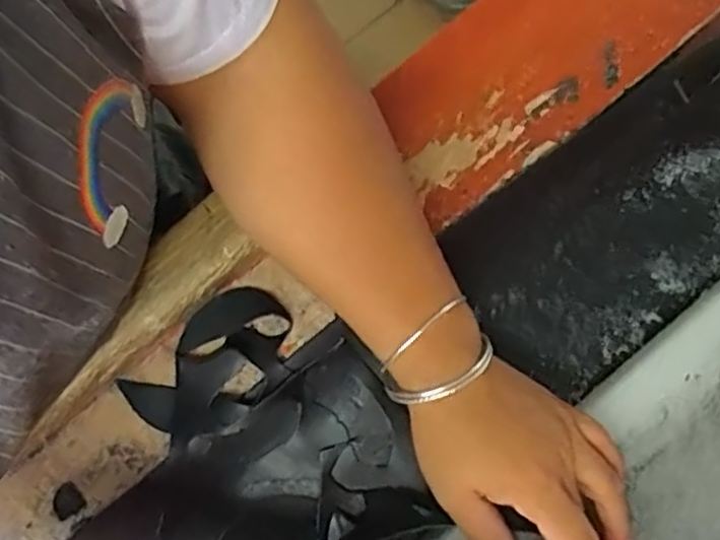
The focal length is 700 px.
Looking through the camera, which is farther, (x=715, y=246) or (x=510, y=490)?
(x=715, y=246)

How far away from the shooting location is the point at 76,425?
43.0 centimetres

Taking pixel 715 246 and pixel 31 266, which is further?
pixel 715 246

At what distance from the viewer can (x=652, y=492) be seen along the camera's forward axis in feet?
1.322

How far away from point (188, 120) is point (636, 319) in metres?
0.305

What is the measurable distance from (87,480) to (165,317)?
0.380 ft

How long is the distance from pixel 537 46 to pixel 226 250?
0.242 meters

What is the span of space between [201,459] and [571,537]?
0.720 ft

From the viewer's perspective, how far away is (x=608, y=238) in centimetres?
46.1

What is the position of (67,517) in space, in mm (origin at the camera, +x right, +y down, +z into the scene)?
(-177, 150, 423)

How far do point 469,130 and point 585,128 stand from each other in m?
0.077

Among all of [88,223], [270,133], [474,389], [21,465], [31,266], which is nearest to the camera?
[31,266]

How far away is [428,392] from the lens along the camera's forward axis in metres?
0.376

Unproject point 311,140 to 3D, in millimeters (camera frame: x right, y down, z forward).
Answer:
(-24, -63, 342)

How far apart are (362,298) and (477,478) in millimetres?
113

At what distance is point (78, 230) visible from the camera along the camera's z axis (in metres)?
0.249

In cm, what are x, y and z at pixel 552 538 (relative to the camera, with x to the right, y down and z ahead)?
(9.9, 13.7, 35.7)

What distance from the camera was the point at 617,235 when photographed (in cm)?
46.3

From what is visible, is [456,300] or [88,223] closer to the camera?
[88,223]

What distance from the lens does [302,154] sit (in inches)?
13.48

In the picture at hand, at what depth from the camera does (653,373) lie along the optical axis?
41.7 centimetres

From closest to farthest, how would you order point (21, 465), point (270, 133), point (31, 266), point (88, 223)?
point (31, 266) → point (88, 223) → point (270, 133) → point (21, 465)

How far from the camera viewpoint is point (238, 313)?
1.419 feet
